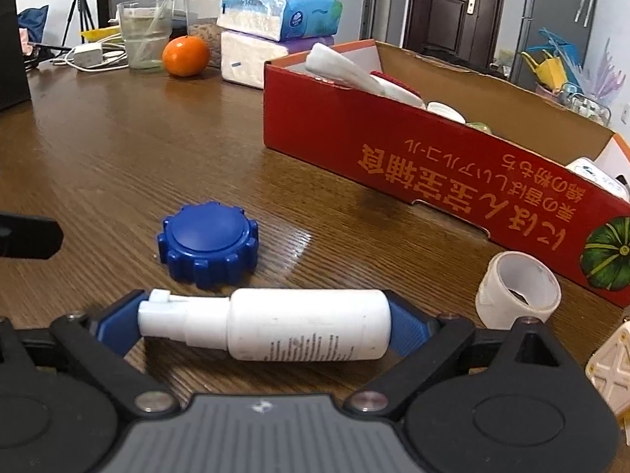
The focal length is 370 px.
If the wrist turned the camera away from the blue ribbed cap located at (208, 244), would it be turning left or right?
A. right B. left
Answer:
A
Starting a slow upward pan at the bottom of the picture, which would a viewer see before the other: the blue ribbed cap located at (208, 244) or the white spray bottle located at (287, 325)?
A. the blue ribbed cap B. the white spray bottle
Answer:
B
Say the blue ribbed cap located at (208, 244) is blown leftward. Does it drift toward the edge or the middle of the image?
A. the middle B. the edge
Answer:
B
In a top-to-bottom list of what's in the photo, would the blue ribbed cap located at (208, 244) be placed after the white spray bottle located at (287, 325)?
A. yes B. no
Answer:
B
